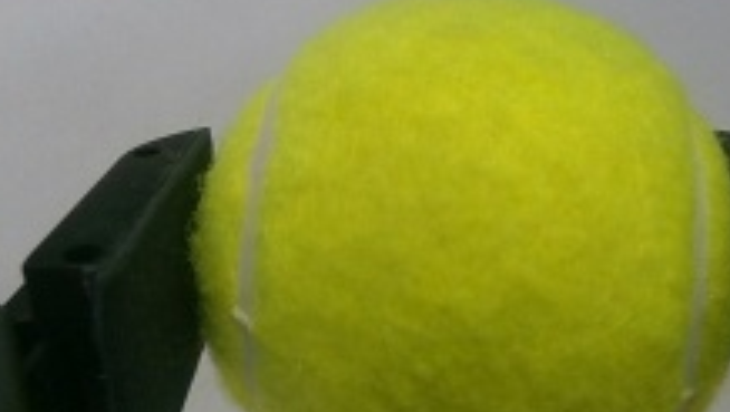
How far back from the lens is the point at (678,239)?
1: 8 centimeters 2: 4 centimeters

1

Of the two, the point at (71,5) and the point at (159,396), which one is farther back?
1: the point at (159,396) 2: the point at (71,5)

2

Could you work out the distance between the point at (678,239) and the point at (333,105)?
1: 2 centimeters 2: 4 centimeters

2

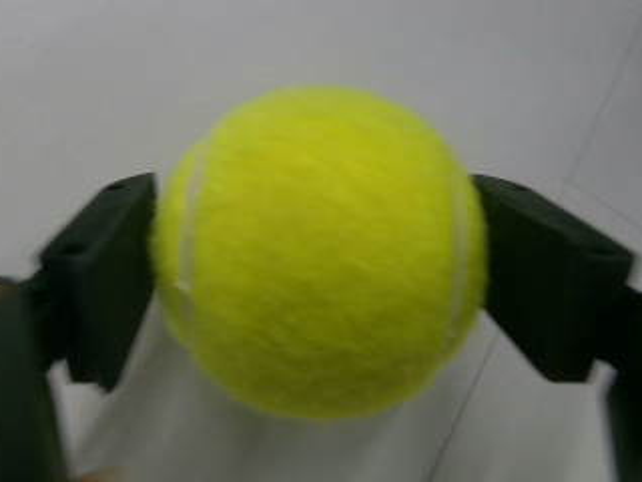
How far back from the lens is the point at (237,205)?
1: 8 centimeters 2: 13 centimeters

1

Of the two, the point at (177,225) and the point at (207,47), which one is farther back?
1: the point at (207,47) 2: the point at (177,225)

1

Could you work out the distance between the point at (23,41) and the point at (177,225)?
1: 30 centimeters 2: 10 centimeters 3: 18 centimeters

2

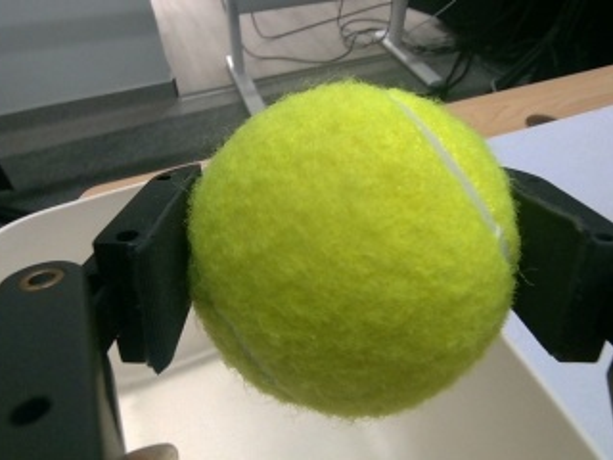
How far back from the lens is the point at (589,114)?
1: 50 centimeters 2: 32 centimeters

1

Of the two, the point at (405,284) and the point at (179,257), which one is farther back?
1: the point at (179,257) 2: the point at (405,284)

1

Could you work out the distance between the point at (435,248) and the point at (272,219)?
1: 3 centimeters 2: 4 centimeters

1

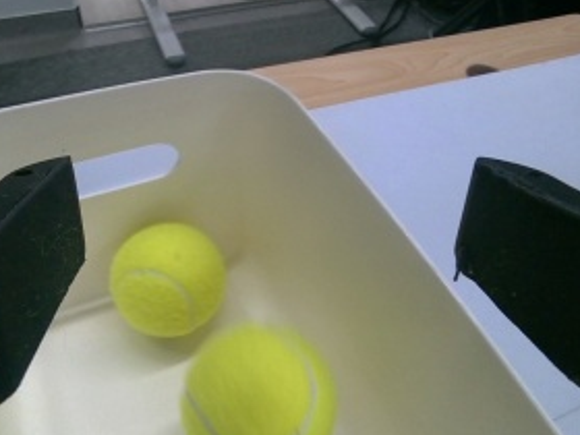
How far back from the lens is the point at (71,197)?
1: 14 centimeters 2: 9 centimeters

2

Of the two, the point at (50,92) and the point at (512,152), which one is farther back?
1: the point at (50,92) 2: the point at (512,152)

1

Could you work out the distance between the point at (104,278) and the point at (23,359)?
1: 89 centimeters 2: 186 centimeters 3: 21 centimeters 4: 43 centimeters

3

